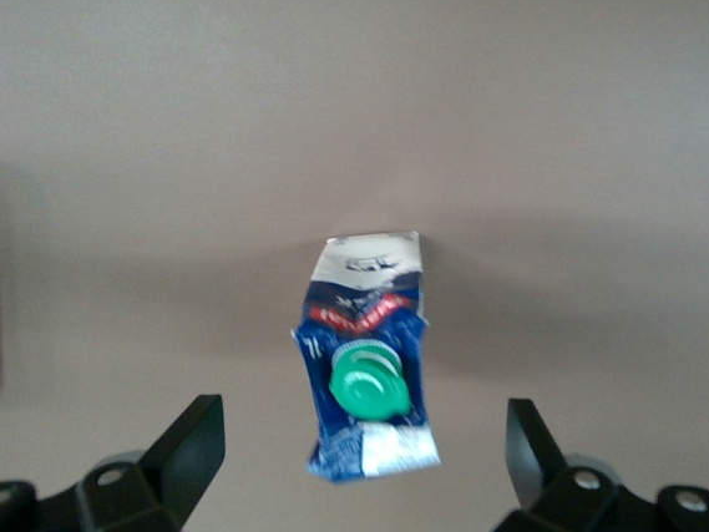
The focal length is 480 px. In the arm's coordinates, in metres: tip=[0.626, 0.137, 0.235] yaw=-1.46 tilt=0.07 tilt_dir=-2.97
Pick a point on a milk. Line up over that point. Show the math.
Milk: at (368, 359)
Spot straight below the gripper: (376, 338)
Error right in the image: about -0.004 m
Error up in the image: about -0.007 m
Image right, in the arm's axes = (cos(yaw), sin(yaw)) = (cos(-1.46), sin(-1.46)) = (0.111, -0.994)
Image up, in the arm's axes = (-sin(yaw), cos(yaw)) = (0.994, 0.111)
Move = error right * image right + error up * image up = -0.004 * (0.111, -0.994) + (-0.007) * (0.994, 0.111) = (-0.007, 0.003) m
Target = tip + move = (0.626, 0.137) + (-0.007, 0.003) = (0.619, 0.140) m
Distance to move = sqrt((-0.007)^2 + 0.003^2) = 0.008 m
Lined up to begin with (within 0.02 m)? 0.008 < 0.02, so yes
